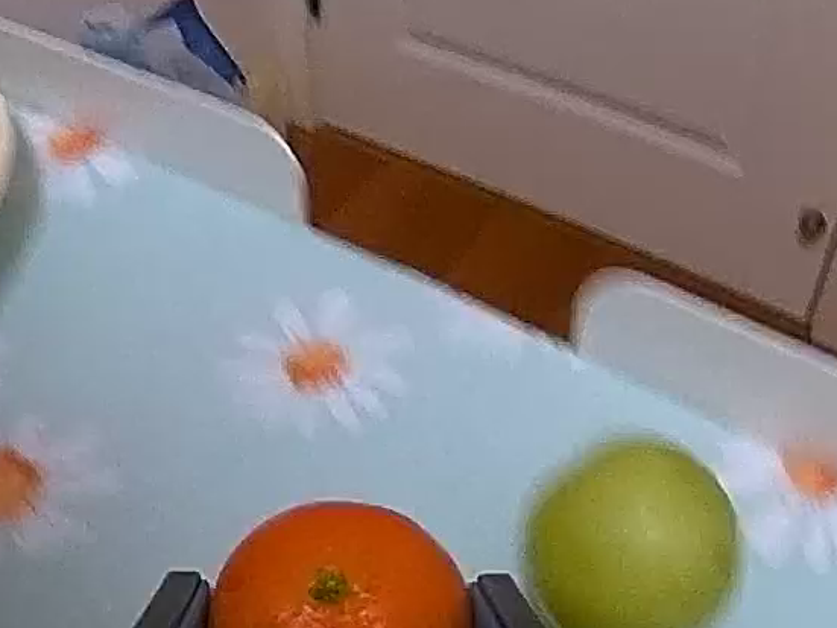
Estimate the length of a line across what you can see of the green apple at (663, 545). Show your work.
Physical size ≈ 5.3 cm
Opposite edges: (520, 537), (743, 551)
Apparent size = √((743 − 520)² + (551 − 537)²) = 223 px
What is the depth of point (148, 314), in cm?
36.6
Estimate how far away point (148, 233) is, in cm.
39.2
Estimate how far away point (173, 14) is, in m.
1.400
